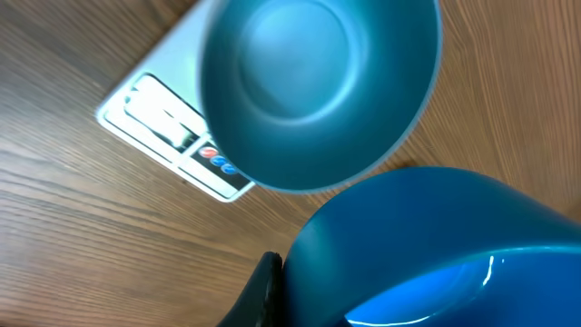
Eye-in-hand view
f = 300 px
Input: From where the camera stands, is the point at (111, 161) or the point at (67, 40) closer?
Output: The point at (67, 40).
Input: From where the camera stands, is the point at (14, 302) or the point at (499, 78) closer?
Output: The point at (14, 302).
Input: From where the camera stands, is the point at (86, 133) or the point at (383, 262) closer?
Output: The point at (383, 262).
